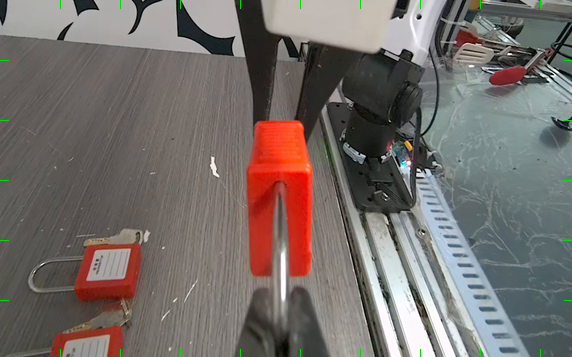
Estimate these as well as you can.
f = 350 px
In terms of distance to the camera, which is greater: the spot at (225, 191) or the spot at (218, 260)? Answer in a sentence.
Of the two, the spot at (225, 191) and the spot at (218, 260), the farther is the spot at (225, 191).
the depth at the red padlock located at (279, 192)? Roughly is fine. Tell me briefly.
The red padlock located at (279, 192) sits 107mm from the camera.
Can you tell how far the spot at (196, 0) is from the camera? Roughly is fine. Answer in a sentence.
From the viewpoint of this photo, the spot at (196, 0) is 620mm away.
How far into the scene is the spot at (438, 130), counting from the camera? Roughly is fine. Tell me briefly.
From the lens, the spot at (438, 130) is about 550mm away.
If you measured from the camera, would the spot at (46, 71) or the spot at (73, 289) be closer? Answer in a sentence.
In the depth comparison of the spot at (46, 71) and the spot at (73, 289), the closer one is the spot at (73, 289).
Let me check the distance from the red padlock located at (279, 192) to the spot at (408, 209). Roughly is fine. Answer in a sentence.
As the crow flies, the red padlock located at (279, 192) to the spot at (408, 209) is 351mm.
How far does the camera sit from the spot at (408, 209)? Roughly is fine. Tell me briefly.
The spot at (408, 209) is at a depth of 425mm.
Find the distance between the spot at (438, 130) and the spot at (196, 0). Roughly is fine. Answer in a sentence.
Taking depth into account, the spot at (438, 130) and the spot at (196, 0) are 484mm apart.
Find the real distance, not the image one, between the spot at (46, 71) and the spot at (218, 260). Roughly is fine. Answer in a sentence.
Measured point to point, the spot at (46, 71) and the spot at (218, 260) are 419mm apart.
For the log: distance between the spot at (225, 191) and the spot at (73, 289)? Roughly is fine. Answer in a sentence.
A string stretched from the spot at (225, 191) to the spot at (73, 289) would measure 167mm.
